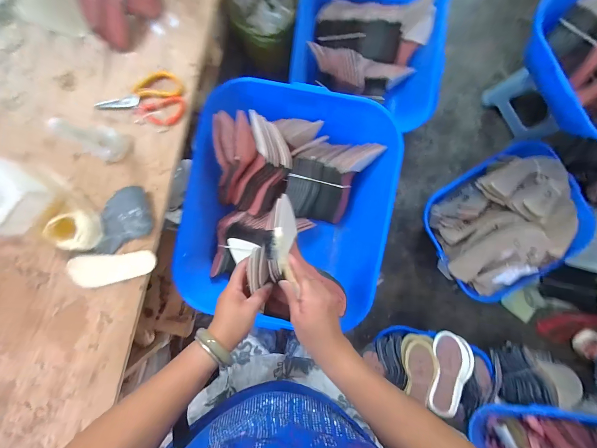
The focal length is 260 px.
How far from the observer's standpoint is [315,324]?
13.48 inches

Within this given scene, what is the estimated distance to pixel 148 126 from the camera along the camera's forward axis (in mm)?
566

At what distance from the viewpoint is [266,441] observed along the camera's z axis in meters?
0.25

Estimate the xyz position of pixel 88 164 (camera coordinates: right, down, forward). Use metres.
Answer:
(-0.453, -0.129, 0.557)

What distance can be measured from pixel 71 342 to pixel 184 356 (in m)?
0.43

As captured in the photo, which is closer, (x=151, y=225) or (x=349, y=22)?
(x=151, y=225)

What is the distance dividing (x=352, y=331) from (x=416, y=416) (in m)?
1.05

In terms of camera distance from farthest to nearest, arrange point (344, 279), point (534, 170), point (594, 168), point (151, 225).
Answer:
point (594, 168) > point (534, 170) > point (344, 279) > point (151, 225)

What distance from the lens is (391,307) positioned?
1.27 m

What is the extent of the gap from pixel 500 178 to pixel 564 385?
1047mm

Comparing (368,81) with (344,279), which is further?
(368,81)

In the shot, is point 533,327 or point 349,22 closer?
point 349,22

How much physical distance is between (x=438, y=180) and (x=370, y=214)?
741mm

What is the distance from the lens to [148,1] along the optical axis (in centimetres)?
55.2

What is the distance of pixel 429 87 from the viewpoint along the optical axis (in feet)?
3.01

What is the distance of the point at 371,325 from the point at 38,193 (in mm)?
1286

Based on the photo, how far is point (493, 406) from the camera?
3.526ft

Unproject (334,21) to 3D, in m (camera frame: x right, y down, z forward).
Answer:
(0.140, -0.794, 1.012)

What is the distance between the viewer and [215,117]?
25.58 inches

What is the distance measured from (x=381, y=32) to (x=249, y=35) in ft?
1.72

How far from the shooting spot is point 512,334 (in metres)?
1.33

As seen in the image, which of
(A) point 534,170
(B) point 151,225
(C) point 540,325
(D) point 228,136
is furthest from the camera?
(C) point 540,325

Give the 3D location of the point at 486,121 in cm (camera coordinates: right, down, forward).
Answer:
(93.7, -50.9, 128.4)
